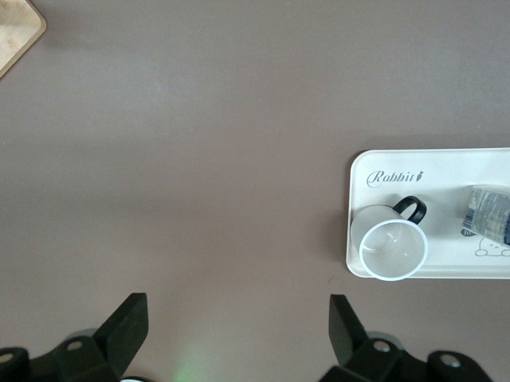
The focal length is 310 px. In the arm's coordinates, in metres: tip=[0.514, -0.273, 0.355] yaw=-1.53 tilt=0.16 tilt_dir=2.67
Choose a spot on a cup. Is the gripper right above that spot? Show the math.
Cup: pixel (390, 242)
Where the gripper would land: (268, 182)
Error right in the image ≈ 0.206 m
Error up in the image ≈ -0.104 m
Image right, in the arm's axes = (cos(yaw), sin(yaw)) = (cos(-1.53), sin(-1.53)) = (0.041, -0.999)
Image up, in the arm's axes = (-sin(yaw), cos(yaw)) = (0.999, 0.041)
Move = error right × image right + error up × image up = 0.206 × (0.041, -0.999) + (-0.104) × (0.999, 0.041) = (-0.095, -0.210) m
New position = tip + move = (0.514, -0.273) + (-0.095, -0.210) = (0.419, -0.483) m
Length of the move = √((-0.095)² + (-0.210)²) = 0.230 m
Lined up (within 0.02 m)? 0.230 ≥ 0.02, so no
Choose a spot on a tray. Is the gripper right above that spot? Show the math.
Tray: pixel (440, 177)
Where the gripper would land: (268, 182)
Error right in the image ≈ 0.275 m
Error up in the image ≈ 0.007 m
Image right, in the arm's axes = (cos(yaw), sin(yaw)) = (cos(-1.53), sin(-1.53)) = (0.041, -0.999)
Image up, in the arm's axes = (-sin(yaw), cos(yaw)) = (0.999, 0.041)
Move = error right × image right + error up × image up = 0.275 × (0.041, -0.999) + 0.007 × (0.999, 0.041) = (0.018, -0.274) m
New position = tip + move = (0.514, -0.273) + (0.018, -0.274) = (0.532, -0.547) m
Length of the move = √(0.018² + (-0.274)²) = 0.275 m
Lined up (within 0.02 m)? 0.275 ≥ 0.02, so no
